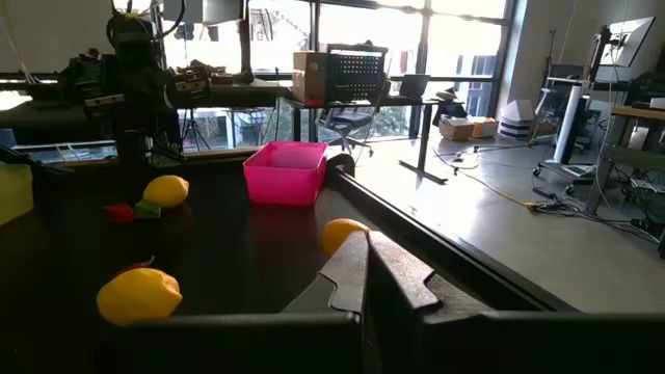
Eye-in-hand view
Q1. Which direction and how far sideways to align the fingertips with the yellow lemon at <139, 296>, in cm? Just the number. Use signs: + is left.
A1. +18.5

Q2. How far must the end effector move forward until its tips are level with the yellow lemon at <139, 296>, in cm? Just the number.
A2. 14.4

Q3. Vertically, in the gripper's view, how far is the yellow lemon at <139, 296> from the jaws' center line, in cm? Just the number. Positive means up.
A3. -13.6

